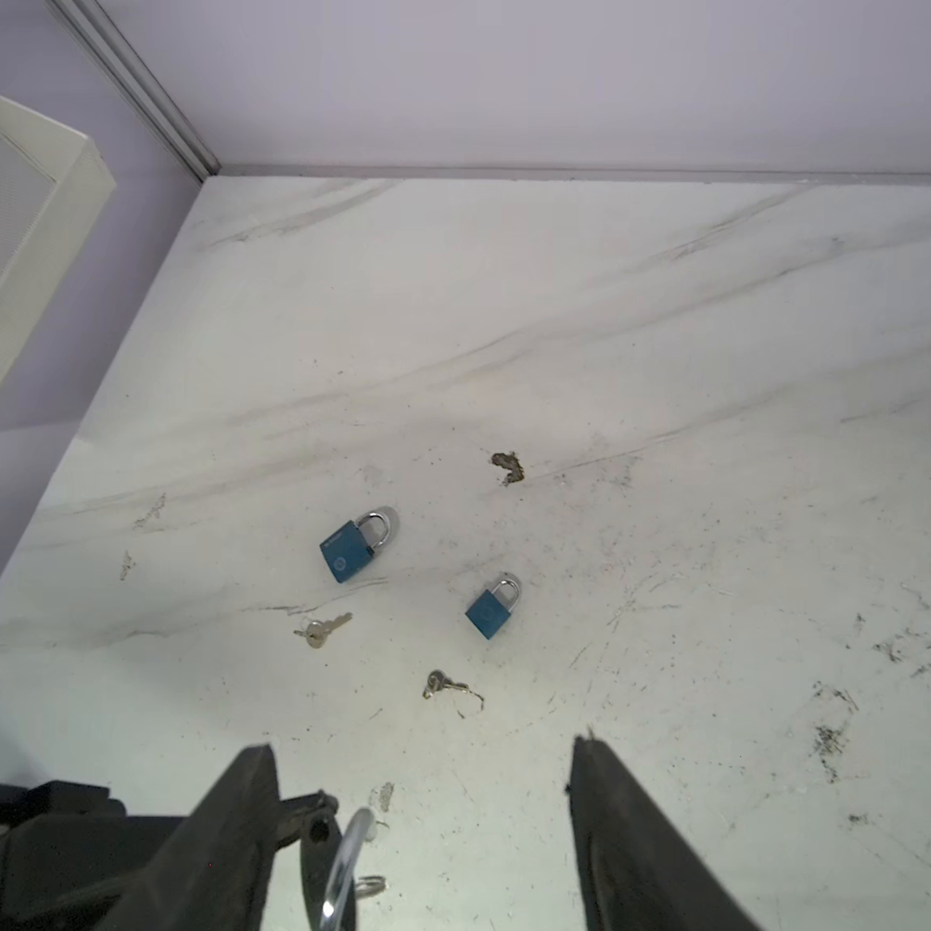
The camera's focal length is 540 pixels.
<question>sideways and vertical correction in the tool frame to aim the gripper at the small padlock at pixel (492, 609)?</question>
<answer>2in to the right and 7in down</answer>
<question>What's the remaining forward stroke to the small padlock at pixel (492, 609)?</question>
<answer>10in</answer>
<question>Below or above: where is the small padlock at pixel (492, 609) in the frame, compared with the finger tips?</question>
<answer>above</answer>
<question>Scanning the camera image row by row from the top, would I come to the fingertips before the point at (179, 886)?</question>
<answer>yes</answer>
